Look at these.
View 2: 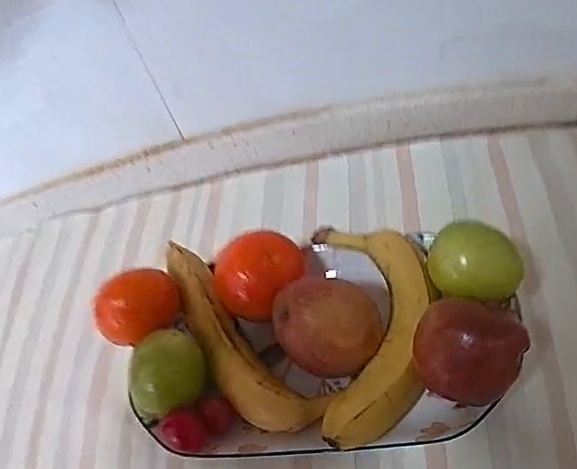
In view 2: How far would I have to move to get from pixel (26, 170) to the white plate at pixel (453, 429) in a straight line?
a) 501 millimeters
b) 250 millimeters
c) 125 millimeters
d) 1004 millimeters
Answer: a)
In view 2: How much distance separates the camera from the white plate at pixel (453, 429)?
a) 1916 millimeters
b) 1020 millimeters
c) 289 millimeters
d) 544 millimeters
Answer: c)
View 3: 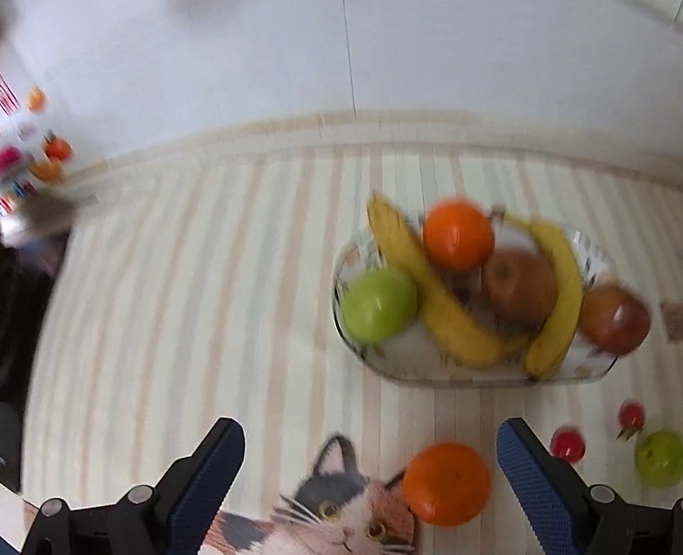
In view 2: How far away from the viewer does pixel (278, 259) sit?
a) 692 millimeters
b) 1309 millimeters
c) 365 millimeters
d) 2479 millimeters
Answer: c)
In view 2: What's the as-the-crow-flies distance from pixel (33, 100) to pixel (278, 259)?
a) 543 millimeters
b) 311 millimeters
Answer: b)
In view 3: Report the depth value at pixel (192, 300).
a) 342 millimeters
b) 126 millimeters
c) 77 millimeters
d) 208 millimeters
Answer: a)
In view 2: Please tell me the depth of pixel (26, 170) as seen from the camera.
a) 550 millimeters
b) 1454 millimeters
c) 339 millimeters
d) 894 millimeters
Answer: a)
